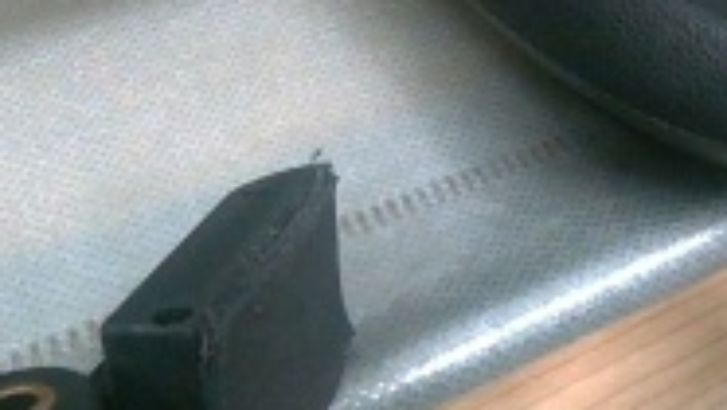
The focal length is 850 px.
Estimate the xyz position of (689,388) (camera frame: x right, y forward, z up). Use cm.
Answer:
(4.3, 10.6, -2.4)

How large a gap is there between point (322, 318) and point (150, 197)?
47 mm

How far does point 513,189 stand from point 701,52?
34 mm

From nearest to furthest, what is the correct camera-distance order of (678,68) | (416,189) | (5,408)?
(5,408) → (678,68) → (416,189)

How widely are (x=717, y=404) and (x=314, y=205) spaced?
60 mm

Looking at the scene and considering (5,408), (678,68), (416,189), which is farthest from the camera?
(416,189)

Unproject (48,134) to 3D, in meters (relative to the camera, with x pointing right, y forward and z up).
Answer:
(-0.043, 0.132, 0.010)

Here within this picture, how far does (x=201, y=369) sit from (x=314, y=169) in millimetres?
30

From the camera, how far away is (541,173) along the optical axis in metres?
0.120

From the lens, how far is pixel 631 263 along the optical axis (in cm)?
10.8

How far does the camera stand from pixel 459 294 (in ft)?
0.358

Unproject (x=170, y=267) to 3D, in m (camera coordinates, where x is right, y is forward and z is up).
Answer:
(-0.016, 0.077, -0.005)

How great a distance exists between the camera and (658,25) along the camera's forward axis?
96 millimetres

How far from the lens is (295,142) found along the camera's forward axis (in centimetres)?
12.7

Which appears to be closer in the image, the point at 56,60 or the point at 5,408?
the point at 5,408

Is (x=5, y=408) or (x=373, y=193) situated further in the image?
(x=373, y=193)

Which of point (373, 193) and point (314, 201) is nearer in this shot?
point (314, 201)

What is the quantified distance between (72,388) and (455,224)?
0.059 metres

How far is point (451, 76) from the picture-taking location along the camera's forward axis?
0.131 meters

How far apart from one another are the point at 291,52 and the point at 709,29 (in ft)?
0.218

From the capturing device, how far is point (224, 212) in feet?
0.283

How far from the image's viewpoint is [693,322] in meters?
0.110

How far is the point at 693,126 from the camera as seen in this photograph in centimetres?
9.6
